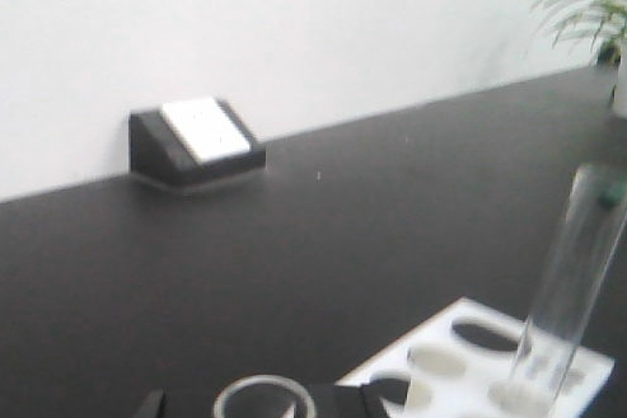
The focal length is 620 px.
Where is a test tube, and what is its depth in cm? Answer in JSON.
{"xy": [602, 193], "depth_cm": 18.8}
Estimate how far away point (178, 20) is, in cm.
71.7
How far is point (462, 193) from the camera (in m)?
0.744
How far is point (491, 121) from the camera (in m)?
1.102
